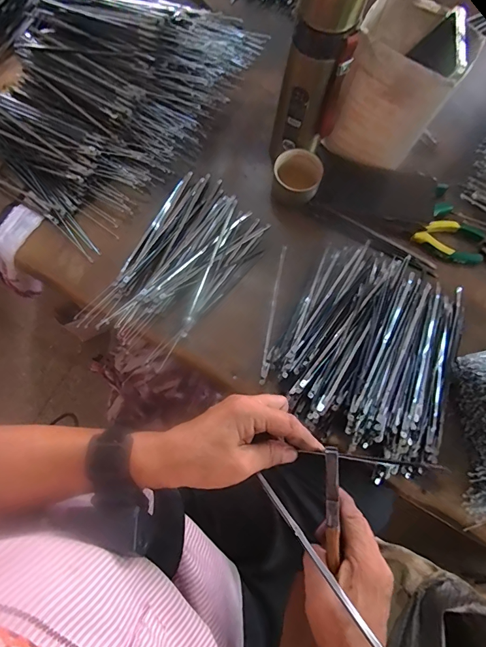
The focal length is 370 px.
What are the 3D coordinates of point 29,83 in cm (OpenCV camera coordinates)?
(-31.6, -35.3, 55.6)

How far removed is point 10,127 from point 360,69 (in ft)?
1.500

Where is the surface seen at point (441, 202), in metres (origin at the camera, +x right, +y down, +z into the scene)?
(0.266, -0.162, 0.531)

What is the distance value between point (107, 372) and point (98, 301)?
24.18 inches

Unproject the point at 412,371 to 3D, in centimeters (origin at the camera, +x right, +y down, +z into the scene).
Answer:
(19.0, 5.6, 43.1)

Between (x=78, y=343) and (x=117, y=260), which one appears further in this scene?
(x=78, y=343)

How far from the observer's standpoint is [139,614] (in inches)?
9.57

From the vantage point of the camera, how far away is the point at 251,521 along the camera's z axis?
1.331 ft

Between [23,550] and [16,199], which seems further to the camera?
[16,199]

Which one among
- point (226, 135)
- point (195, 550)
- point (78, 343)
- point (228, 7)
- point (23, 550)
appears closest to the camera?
point (23, 550)

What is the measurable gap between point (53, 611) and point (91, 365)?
938mm

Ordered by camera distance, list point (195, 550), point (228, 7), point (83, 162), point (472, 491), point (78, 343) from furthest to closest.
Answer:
1. point (78, 343)
2. point (228, 7)
3. point (83, 162)
4. point (472, 491)
5. point (195, 550)

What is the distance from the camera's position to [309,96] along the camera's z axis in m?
0.455

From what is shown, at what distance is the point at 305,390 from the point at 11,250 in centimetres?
43.2

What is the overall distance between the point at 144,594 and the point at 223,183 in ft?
1.591

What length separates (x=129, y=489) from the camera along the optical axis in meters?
0.279

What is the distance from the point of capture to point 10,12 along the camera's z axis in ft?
1.912

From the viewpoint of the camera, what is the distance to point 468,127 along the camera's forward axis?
0.587 m

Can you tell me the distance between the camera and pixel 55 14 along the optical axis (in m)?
0.510

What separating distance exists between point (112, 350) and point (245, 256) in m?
0.655

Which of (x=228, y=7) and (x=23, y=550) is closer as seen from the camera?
(x=23, y=550)

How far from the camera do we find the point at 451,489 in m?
0.446

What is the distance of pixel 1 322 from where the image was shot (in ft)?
3.549
